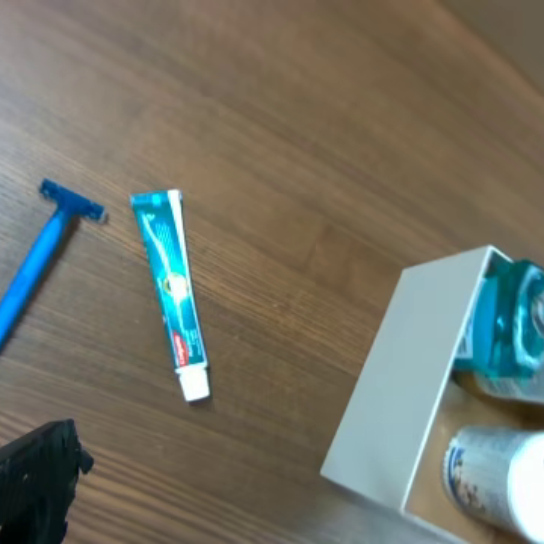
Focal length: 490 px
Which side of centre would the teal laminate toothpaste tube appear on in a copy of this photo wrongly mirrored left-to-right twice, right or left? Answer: left
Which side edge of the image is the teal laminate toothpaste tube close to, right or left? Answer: left
